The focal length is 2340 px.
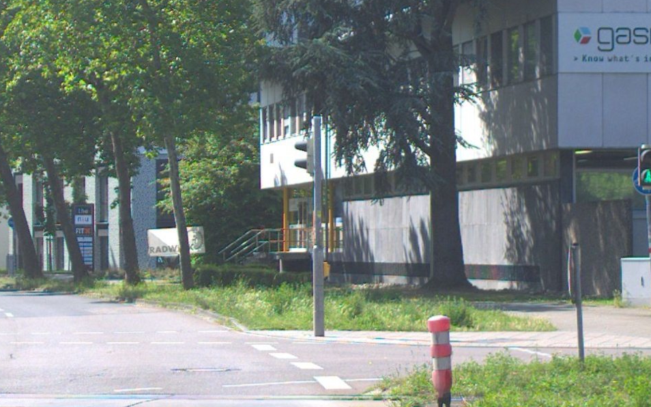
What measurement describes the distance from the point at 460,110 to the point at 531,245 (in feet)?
25.4

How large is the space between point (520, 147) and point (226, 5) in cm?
1091

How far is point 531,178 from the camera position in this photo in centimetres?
6602

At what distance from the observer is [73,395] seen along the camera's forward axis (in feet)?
75.1

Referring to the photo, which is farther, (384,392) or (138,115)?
(138,115)

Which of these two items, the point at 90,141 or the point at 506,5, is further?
the point at 90,141

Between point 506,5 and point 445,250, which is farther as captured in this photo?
point 445,250

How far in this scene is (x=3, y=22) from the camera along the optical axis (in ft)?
217

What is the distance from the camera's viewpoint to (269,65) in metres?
60.9

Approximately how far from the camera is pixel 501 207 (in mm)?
69126

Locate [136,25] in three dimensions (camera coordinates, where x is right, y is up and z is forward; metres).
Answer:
(-4.65, 4.34, 57.43)

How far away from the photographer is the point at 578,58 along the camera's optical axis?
197 ft

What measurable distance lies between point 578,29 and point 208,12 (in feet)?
30.9

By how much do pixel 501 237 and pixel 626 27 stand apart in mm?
10524

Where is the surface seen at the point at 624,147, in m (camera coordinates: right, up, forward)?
(7.61, 1.42, 60.02)

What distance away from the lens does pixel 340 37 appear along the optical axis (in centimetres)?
6149

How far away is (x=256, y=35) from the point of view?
60743 mm

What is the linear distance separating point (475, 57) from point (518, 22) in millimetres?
6424

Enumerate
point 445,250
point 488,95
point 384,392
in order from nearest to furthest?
point 384,392, point 488,95, point 445,250

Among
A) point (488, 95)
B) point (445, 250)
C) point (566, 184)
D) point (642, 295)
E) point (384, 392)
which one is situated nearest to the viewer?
point (384, 392)

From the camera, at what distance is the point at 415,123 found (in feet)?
194

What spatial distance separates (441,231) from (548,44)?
1378 cm

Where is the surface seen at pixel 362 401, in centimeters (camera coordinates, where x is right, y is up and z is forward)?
(35, -181, 2163)
